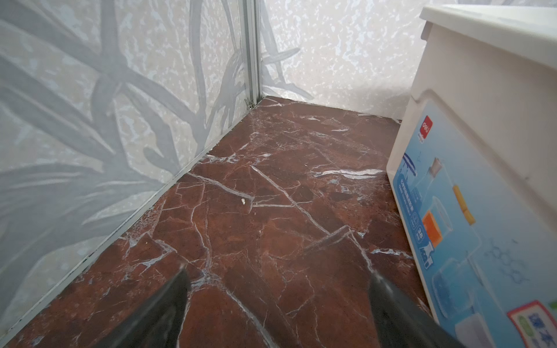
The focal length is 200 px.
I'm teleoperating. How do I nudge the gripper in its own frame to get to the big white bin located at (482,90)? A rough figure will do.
Right 13 centimeters / up 8 centimeters / forward 6 centimeters
